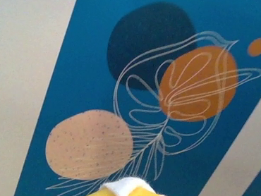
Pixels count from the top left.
estimated depth of the blue patterned wall at pixel x=161, y=35:
18 in
measured depth of the white t-shirt at pixel x=123, y=187:
3 in
range the white t-shirt at pixel x=123, y=187 to the blue patterned wall at pixel x=161, y=35:
16 in
point x=47, y=128 observed depth:
20 in
point x=137, y=136 z-depth:
22 in
distance camera to point x=112, y=121:
21 in
point x=128, y=122 distance to camera:
21 in
